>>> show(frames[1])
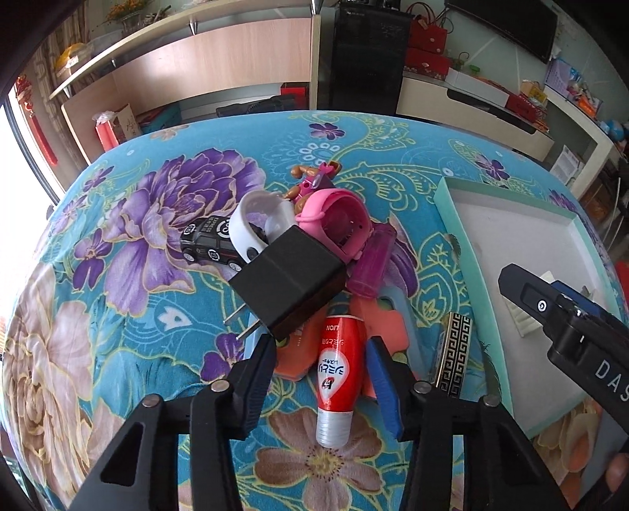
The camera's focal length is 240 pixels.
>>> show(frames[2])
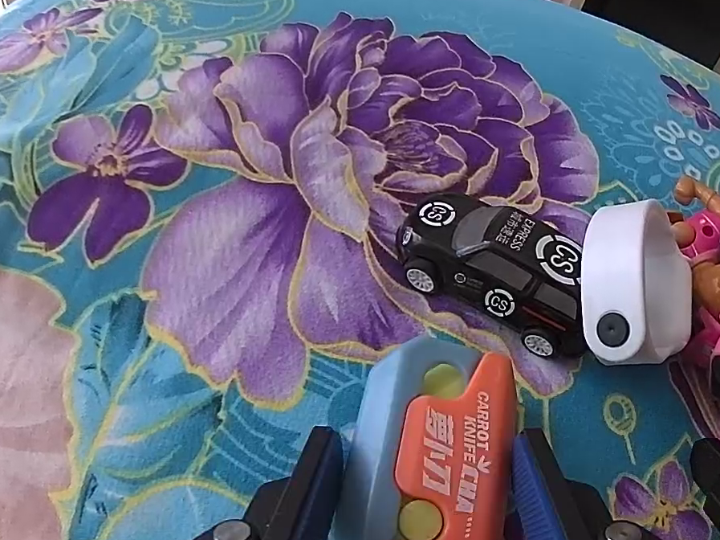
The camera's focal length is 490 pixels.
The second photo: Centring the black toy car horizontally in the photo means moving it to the left.
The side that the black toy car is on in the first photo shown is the left.
